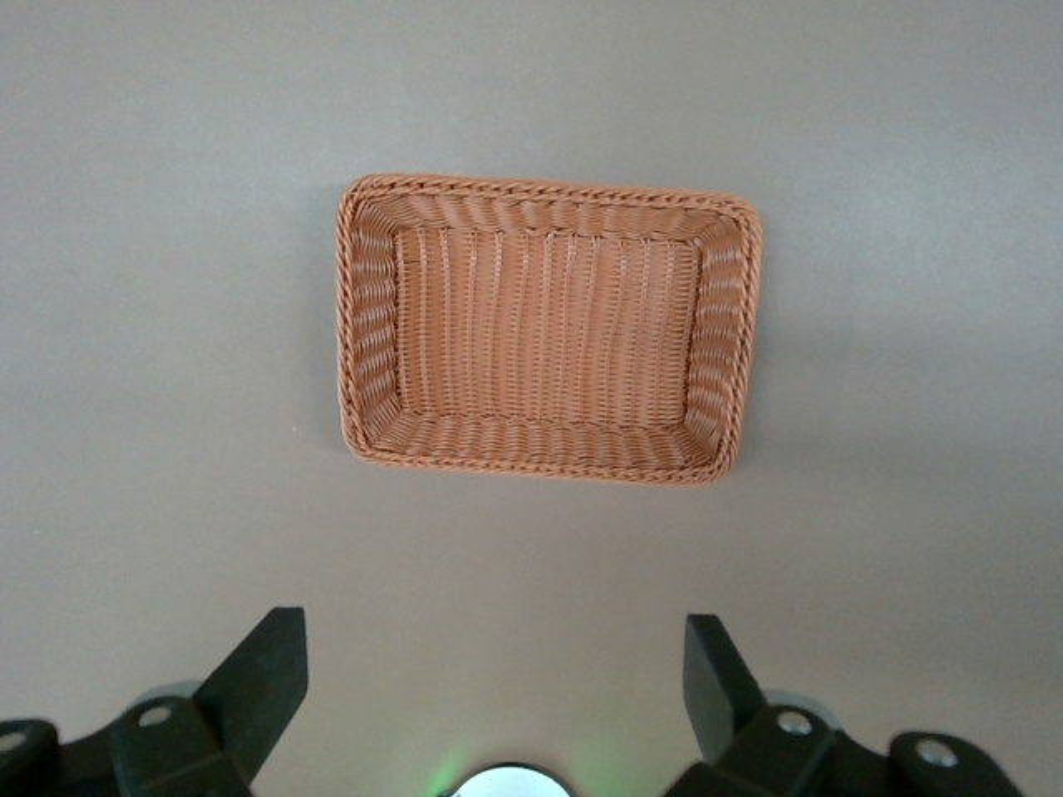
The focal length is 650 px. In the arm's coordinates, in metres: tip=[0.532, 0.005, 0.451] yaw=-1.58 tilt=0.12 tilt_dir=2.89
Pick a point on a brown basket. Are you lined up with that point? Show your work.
Brown basket: at (537, 327)
Where the gripper would land: (539, 376)
Offset right in the picture ≈ 0.000 m
Offset up in the picture ≈ 0.046 m
Picture right, in the arm's axes = (cos(yaw), sin(yaw)) = (cos(-1.58), sin(-1.58)) = (-0.009, -1.000)
Picture up, in the arm's axes = (-sin(yaw), cos(yaw)) = (1.000, -0.009)
Move = offset right · picture right + offset up · picture up = 0.000 · (-0.009, -1.000) + 0.046 · (1.000, -0.009) = (0.046, 0.000) m
New position = tip + move = (0.532, 0.005) + (0.046, 0.000) = (0.578, 0.005) m
Distance to move = √(0.046² + 0.000²) = 0.046 m
Lined up (within 0.02 m)? 0.046 ≥ 0.02, so no
